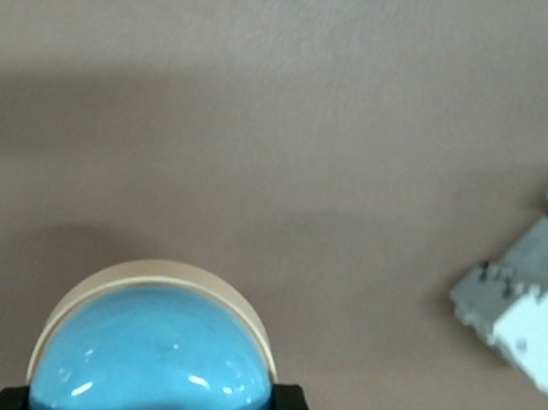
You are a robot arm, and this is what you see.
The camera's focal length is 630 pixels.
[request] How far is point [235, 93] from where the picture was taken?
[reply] 22.5 cm
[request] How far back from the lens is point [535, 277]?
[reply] 23.1 cm
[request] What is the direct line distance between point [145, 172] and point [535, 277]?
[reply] 14.2 cm
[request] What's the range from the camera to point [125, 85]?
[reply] 21.8 cm
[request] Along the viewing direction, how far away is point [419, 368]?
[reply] 25.9 cm
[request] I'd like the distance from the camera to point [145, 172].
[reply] 22.6 cm
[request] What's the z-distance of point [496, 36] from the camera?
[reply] 23.6 cm
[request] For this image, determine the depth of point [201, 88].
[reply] 22.3 cm
